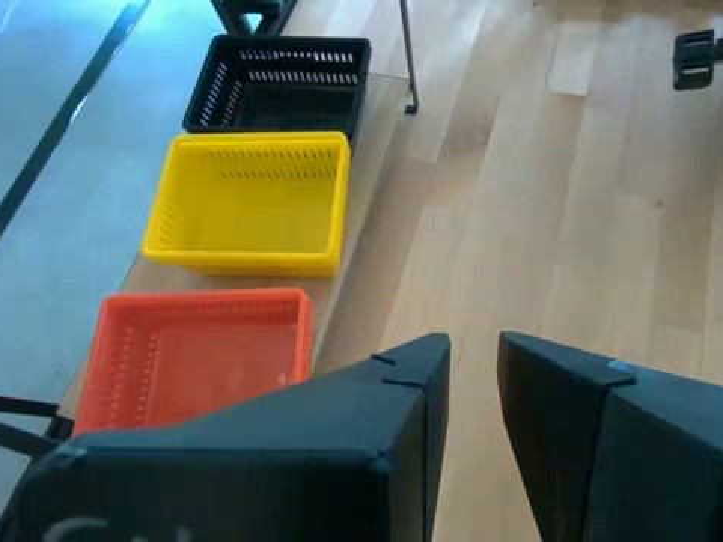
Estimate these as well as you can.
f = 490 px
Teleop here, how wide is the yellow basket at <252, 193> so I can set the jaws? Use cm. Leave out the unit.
15.9
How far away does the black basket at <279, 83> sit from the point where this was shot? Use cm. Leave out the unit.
51.1
